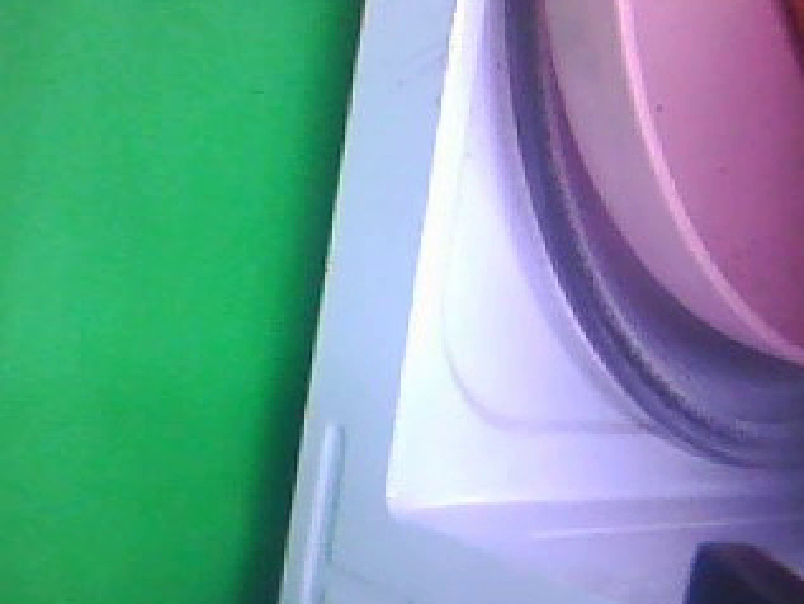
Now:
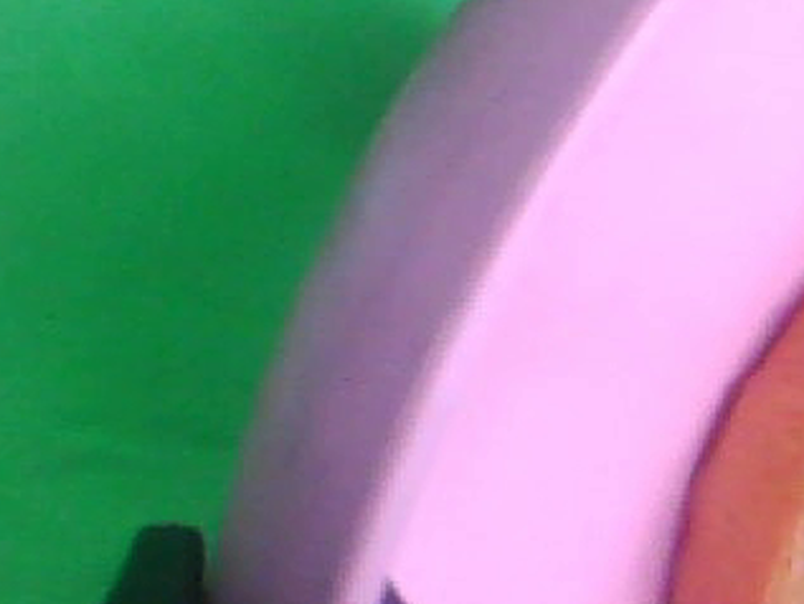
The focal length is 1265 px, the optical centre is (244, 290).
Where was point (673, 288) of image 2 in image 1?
out of view
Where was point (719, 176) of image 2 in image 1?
out of view
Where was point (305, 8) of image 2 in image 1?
out of view
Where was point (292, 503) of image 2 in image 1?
moved
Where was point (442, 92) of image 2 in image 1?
moved
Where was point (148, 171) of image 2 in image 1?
out of view
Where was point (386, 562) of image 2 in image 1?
moved
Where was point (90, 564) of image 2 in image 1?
out of view
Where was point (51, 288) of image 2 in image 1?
out of view
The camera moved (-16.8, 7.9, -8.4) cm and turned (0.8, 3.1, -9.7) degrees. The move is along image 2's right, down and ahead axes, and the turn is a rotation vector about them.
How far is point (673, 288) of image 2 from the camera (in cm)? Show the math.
Same point in image 1: out of view, so can't triangulate
Depth by eye ≈ 13.0 cm
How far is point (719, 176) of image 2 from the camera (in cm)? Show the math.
Same point in image 1: out of view, so can't triangulate
Depth by eye ≈ 12.6 cm
